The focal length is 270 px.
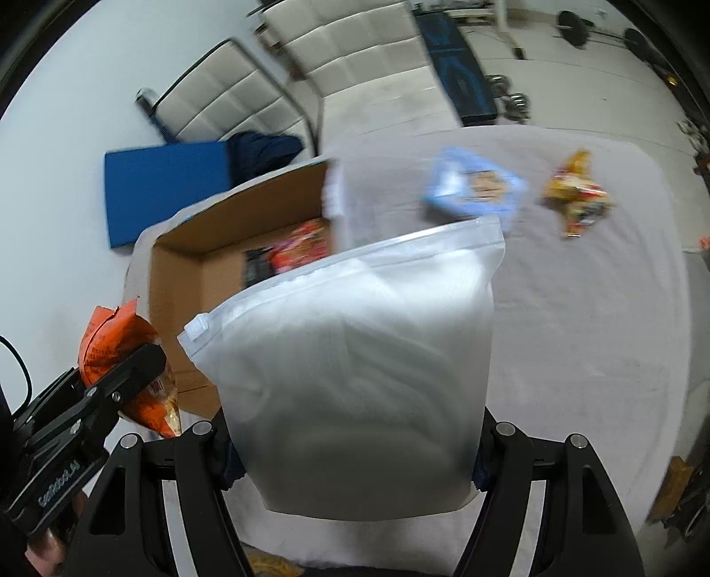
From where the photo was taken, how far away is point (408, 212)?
29.2 cm

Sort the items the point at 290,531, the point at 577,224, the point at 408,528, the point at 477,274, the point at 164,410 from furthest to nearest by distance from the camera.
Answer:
the point at 290,531, the point at 408,528, the point at 577,224, the point at 164,410, the point at 477,274

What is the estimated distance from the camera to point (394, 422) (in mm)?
71

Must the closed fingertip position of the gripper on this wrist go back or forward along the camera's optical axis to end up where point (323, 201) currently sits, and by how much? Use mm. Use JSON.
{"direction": "forward", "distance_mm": 167}

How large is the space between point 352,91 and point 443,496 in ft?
3.175

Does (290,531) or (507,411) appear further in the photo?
(290,531)

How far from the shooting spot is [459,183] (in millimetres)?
247

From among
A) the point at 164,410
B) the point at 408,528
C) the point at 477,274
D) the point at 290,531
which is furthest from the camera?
the point at 290,531

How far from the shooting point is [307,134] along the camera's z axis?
29.67 inches

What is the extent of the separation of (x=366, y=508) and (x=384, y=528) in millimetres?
294

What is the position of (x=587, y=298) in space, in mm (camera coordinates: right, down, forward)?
(247, -3, 209)

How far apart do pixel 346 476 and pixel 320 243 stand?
28.1cm

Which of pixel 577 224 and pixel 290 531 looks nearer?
pixel 577 224

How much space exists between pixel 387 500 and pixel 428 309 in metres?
0.069

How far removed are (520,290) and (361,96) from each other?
0.778 m

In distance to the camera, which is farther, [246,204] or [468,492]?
[246,204]

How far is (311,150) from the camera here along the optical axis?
0.738 meters

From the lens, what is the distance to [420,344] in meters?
0.068

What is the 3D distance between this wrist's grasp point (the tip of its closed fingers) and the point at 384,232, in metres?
0.210

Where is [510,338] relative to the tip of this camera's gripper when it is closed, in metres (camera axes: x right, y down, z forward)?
(0.158, 0.001, 0.114)

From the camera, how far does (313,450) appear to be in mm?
75

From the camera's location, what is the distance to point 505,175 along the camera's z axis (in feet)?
0.790

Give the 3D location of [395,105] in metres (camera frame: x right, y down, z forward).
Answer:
(0.122, -0.565, 0.634)

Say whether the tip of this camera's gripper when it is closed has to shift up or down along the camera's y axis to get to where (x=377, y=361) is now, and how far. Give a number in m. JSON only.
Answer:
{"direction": "up", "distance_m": 0.021}

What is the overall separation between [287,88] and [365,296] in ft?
3.225

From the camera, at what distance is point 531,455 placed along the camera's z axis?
0.194ft

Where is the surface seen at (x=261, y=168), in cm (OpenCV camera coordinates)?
(-28.0, -40.8, 73.8)
